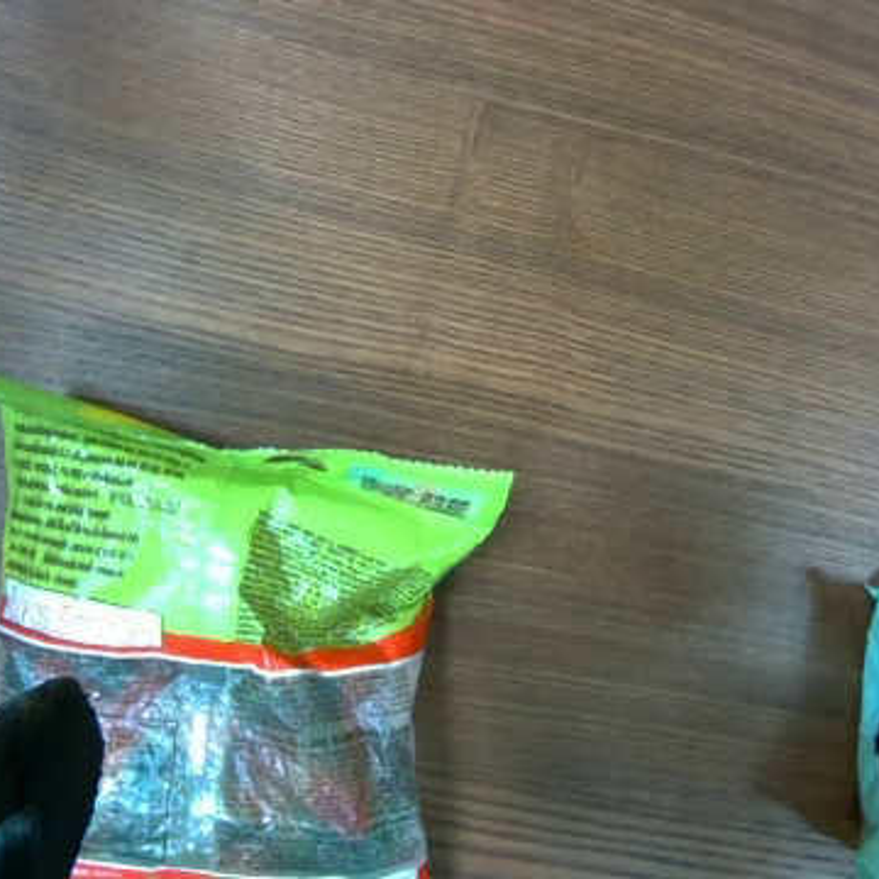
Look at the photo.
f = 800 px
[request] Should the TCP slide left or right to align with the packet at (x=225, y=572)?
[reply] left
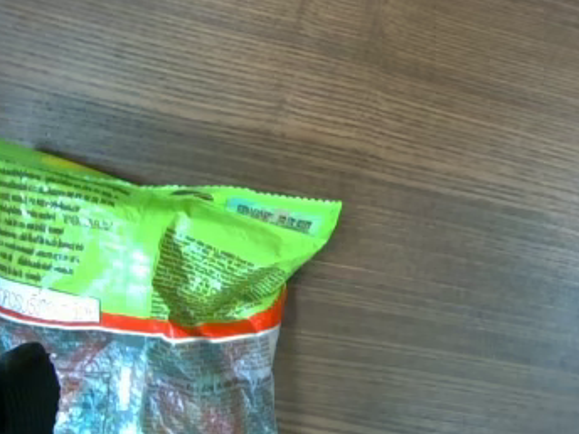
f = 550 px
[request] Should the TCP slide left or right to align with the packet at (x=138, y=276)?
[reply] left
